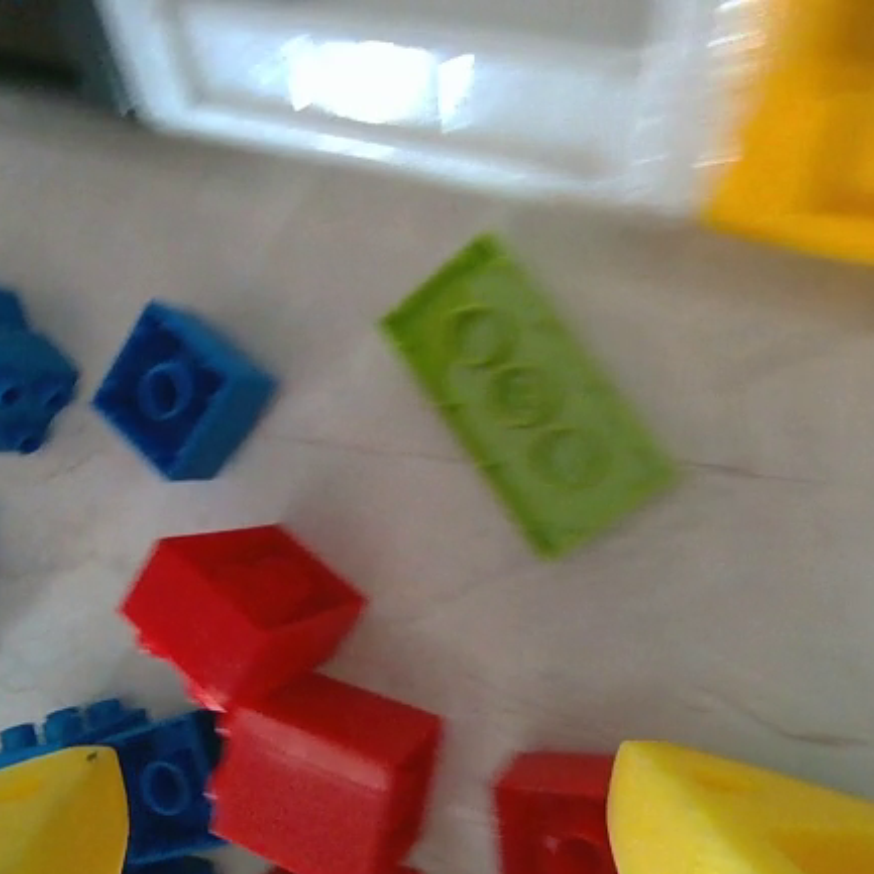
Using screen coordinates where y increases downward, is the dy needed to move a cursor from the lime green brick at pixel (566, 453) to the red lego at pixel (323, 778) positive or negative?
positive
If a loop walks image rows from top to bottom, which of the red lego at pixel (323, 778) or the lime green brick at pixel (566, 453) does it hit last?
the red lego
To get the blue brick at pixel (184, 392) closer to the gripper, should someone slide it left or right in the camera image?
right
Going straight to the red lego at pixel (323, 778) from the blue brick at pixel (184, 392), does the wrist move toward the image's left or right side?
right
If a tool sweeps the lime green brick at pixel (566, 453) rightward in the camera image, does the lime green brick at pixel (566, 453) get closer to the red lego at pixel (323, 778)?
no
